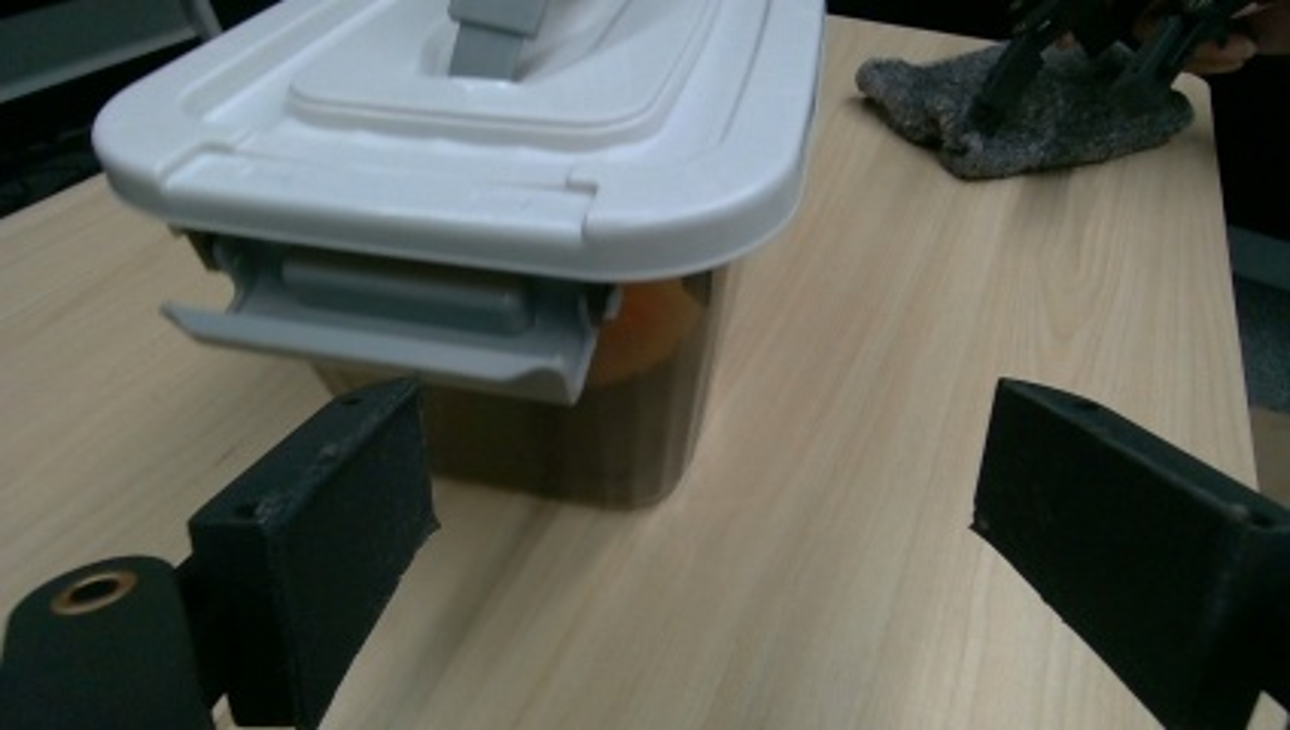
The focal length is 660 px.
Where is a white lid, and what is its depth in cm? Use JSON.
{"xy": [606, 171], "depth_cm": 13.3}
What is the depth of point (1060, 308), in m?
0.303
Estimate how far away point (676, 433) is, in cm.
20.3
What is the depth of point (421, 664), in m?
0.196
